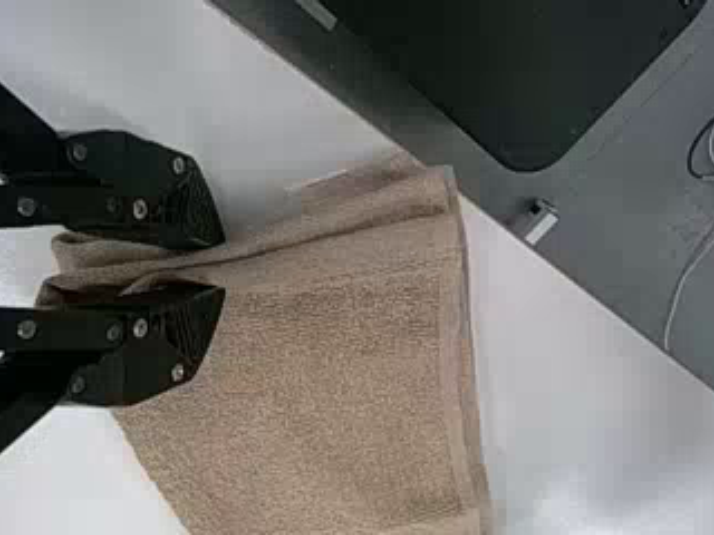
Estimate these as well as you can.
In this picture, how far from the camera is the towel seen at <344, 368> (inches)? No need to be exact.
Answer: About 10 in from the camera.
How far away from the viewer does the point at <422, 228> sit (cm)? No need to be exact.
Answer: 21 cm.
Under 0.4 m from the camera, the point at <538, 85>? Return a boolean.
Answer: false
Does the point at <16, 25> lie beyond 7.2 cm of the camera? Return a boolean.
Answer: true
